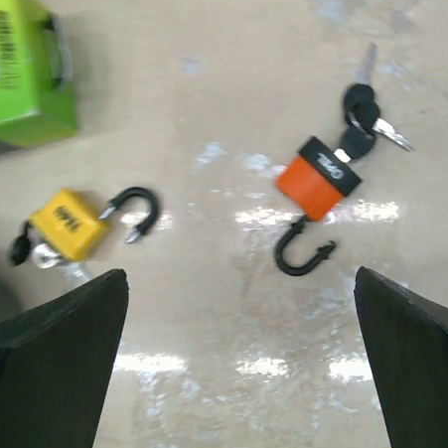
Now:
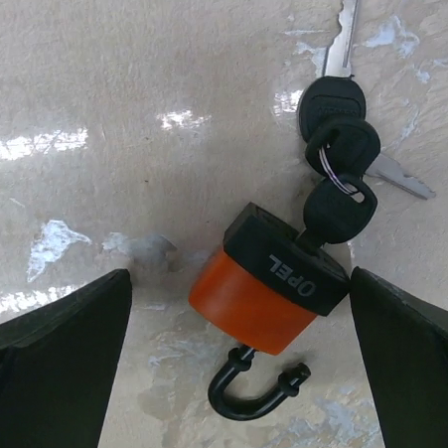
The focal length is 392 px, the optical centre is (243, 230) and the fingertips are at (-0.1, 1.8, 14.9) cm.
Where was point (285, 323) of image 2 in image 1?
[325, 197]
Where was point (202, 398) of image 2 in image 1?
[268, 261]
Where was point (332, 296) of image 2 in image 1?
[351, 181]
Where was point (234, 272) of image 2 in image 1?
[301, 163]
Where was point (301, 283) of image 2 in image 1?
[335, 169]
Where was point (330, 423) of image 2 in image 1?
[347, 293]
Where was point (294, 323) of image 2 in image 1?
[329, 197]
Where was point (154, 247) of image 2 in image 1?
[259, 161]
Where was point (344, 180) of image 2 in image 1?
[361, 125]
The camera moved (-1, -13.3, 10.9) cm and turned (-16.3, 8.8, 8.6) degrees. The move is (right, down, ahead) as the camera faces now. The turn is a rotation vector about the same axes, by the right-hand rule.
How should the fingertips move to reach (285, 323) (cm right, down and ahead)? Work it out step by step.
Match in image 1: (325, 197)
Lens distortion: small
Corrected for the turn = (325, 197) rotated by (16.3, -8.8, -8.6) degrees = (252, 72)
Parallax in y = 72 - 323 = -251 px
Pixels from centre = 72 - 230 = -158 px
Depth = (focal length * move down - pixels from centre * move ahead) / parallax = (392 * (-13.3) - (-158) * 10.9) / (-251) = (-5213.6 - (-1722.2)) / (-251) = -3491.4 / (-251) = 13.9 cm
Right of the camera = (x - centre x) * depth / focal length = (285 - 243) * 13.9 / 392 = 1.5 cm
Down from the camera = (y - centre y) * depth / focal length = (323 - 230) * 13.9 / 392 = 3.3 cm
From the fingertips = (right, down, depth) - fingertips = (1.5, 3.3, 13.9) - (-0.1, 1.8, 14.9) = (1.6, 1.5, -1.0) cm
Is that point where the fingertips would close? yes
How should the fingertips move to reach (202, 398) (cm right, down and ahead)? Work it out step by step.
Match in image 1: (268, 261)
Lens distortion: small
Corrected for the turn = (268, 261) rotated by (16.3, -8.8, -8.6) degrees = (203, 149)
Parallax in y = 149 - 398 = -249 px
Pixels from centre = 149 - 230 = -81 px
Depth = (focal length * move down - pixels from centre * move ahead) / parallax = (392 * (-13.3) - (-81) * 10.9) / (-249) = (-5213.6 - (-882.9)) / (-249) = -4330.7 / (-249) = 17.4 cm
Right of the camera = (x - centre x) * depth / focal length = (202 - 243) * 17.4 / 392 = -1.8 cm
Down from the camera = (y - centre y) * depth / focal length = (398 - 230) * 17.4 / 392 = 7.5 cm
From the fingertips = (right, down, depth) - fingertips = (-1.8, 7.5, 17.4) - (-0.1, 1.8, 14.9) = (-1.7, 5.7, 2.5) cm
Is that point where the fingertips would close? no
